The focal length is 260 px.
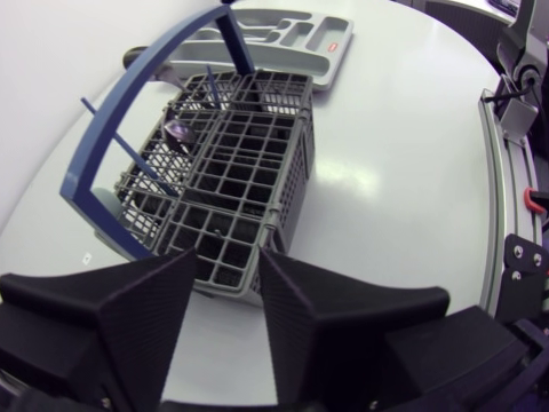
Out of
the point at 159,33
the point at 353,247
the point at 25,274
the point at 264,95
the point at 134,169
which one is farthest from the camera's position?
the point at 159,33

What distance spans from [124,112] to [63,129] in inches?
24.74

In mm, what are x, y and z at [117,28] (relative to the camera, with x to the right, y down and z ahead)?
(-439, -513, 513)

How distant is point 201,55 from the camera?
19.23 inches

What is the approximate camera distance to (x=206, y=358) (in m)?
0.24

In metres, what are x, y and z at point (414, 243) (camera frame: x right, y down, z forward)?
(0.161, 0.044, 0.264)

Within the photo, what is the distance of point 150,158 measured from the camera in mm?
228

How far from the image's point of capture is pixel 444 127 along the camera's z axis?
33.0cm

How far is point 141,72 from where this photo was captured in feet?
0.38

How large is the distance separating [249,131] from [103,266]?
0.917ft

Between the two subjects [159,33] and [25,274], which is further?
[159,33]

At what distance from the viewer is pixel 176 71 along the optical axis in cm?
45.6

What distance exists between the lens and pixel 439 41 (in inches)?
17.60

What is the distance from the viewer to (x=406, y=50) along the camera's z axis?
17.08 inches

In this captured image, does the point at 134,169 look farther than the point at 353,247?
No

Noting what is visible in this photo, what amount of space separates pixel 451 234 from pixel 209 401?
1.072 feet

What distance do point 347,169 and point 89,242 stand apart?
39.2 centimetres

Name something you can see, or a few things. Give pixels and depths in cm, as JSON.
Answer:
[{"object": "basket", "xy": [227, 172], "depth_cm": 19.5}]
